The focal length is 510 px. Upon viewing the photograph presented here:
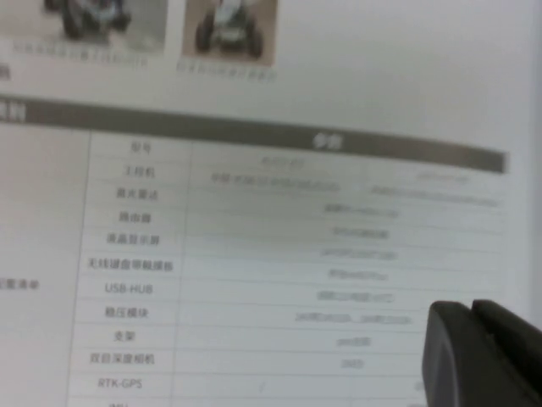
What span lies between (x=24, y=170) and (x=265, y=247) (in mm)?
86

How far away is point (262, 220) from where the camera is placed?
0.19 m

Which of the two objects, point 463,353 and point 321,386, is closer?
point 463,353

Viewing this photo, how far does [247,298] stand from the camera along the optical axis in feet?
0.59

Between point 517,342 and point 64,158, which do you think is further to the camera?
point 64,158

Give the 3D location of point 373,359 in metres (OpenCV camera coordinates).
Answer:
(0.038, 0.054, 0.187)

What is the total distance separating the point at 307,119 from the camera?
0.638ft

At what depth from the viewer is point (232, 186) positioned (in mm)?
186

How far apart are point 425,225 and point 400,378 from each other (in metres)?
0.06

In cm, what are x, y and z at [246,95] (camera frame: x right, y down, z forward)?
(-0.8, -4.3, 19.1)

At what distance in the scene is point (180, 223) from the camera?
0.18 meters

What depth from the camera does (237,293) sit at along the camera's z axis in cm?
18.1

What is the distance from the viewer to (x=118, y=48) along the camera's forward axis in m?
0.18

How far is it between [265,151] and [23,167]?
0.08 metres

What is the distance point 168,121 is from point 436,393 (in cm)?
12.7

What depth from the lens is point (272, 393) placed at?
7.01 inches

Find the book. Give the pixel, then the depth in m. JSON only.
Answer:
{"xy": [279, 220], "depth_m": 0.187}
